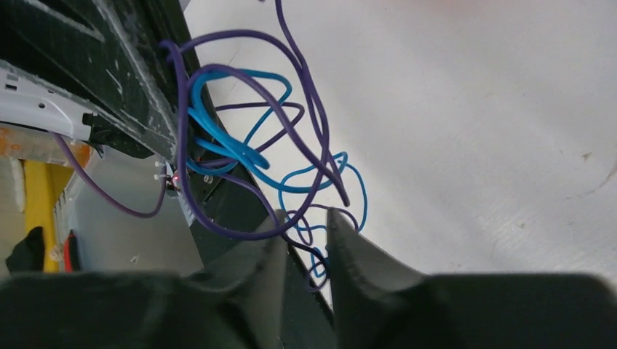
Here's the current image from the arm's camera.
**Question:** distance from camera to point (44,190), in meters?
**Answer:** 2.547 m.

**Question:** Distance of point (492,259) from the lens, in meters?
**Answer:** 0.227 m.

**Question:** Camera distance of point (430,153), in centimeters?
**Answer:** 26.7 cm.

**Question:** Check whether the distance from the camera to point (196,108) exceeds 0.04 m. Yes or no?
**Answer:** Yes.

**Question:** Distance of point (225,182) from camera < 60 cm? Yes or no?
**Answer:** Yes.

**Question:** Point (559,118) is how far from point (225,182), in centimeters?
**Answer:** 35.8 cm.

